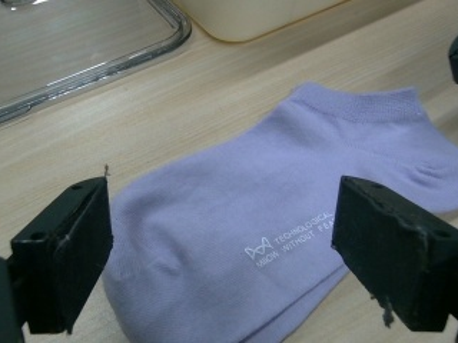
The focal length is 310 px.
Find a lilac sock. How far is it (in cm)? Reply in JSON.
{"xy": [222, 269], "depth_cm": 13.4}
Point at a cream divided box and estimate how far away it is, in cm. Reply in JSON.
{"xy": [235, 20], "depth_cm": 20.6}
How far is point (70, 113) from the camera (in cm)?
18.6
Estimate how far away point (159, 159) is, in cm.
16.7
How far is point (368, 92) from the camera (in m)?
0.192
